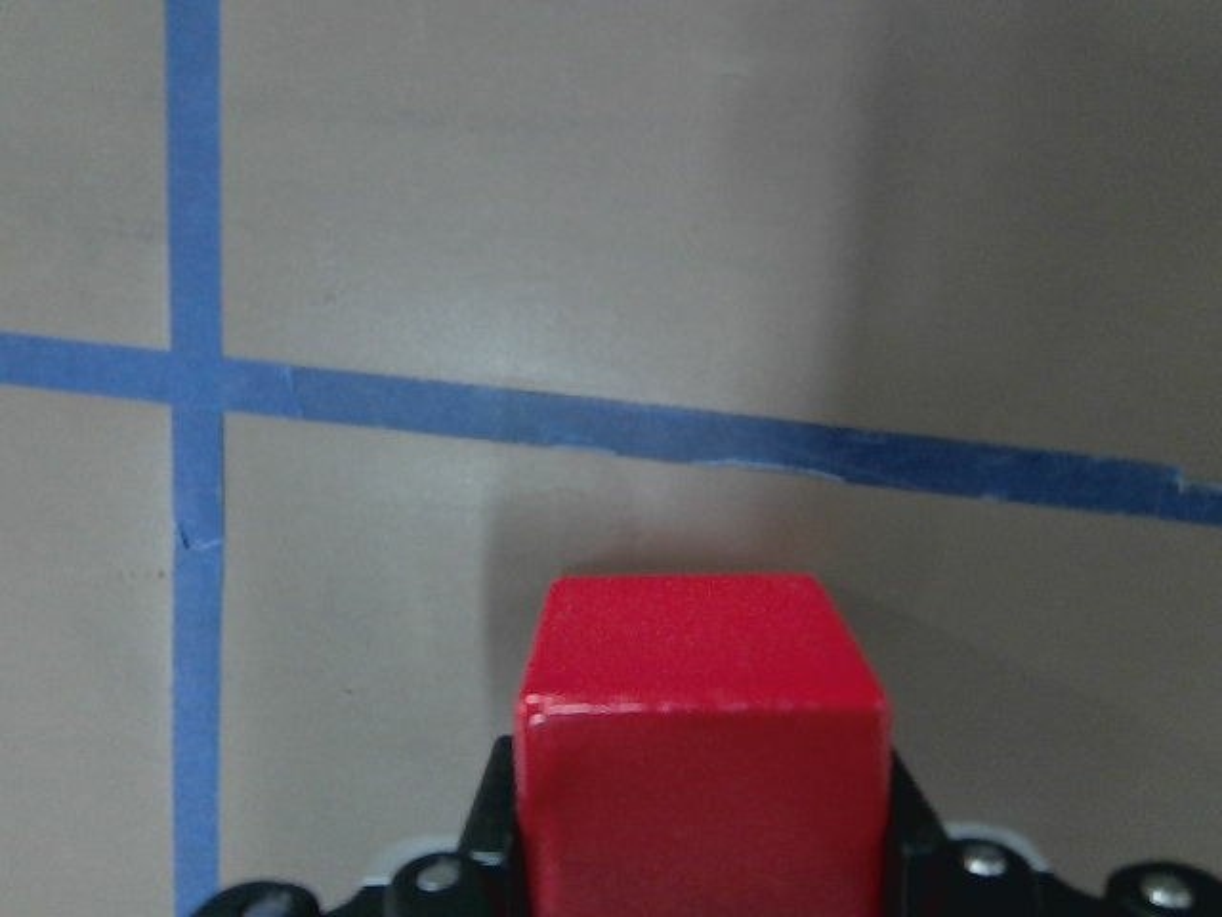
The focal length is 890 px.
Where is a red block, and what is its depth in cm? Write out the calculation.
Pixel: (701, 746)
Endpoints: (516, 746), (888, 746)
Size in pixels = 888 − 516 = 372 px
True size ≈ 5.0 cm
Depth = focal length × true size ÷ size in pixels = 890 × 5.0 ÷ 372 = 12.0 cm
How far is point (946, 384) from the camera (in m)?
0.155
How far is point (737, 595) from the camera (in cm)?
15.2
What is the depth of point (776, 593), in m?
0.152
